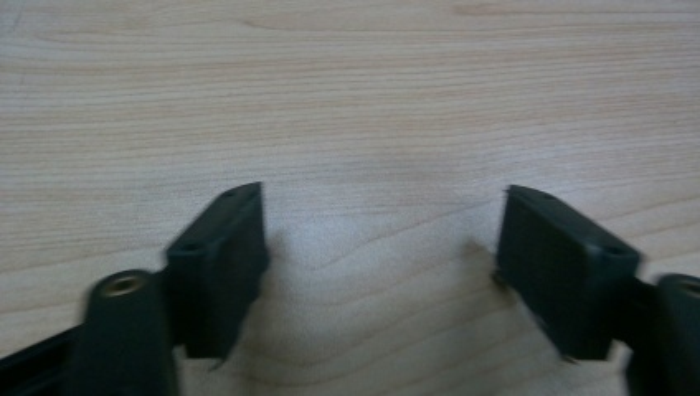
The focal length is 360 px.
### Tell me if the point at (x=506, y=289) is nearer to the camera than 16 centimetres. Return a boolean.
true

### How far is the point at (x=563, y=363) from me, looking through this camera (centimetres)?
around 9.3 centimetres

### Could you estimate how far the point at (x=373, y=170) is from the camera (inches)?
around 4.7 inches

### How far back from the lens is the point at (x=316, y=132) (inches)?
around 5.0 inches

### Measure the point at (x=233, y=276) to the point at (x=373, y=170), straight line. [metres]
around 0.062 metres

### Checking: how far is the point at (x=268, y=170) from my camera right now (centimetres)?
around 11.9 centimetres

